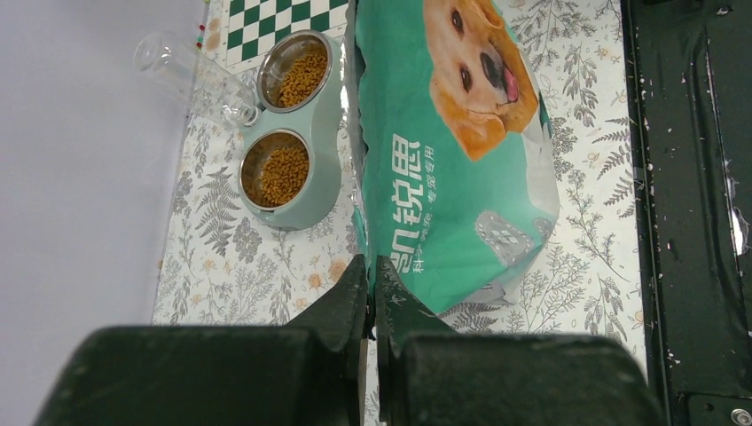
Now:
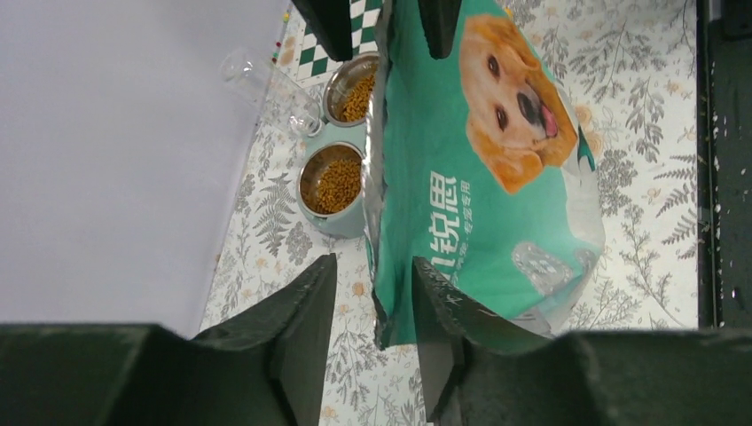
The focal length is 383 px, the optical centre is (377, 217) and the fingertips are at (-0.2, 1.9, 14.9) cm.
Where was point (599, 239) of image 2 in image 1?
[554, 207]
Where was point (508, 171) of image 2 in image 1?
[472, 136]
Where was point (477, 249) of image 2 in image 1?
[441, 219]
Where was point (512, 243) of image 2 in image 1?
[475, 213]
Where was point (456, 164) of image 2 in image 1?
[419, 127]
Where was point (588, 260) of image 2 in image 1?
[546, 229]
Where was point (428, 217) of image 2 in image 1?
[391, 185]
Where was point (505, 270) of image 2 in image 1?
[469, 241]
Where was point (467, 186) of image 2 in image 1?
[431, 152]
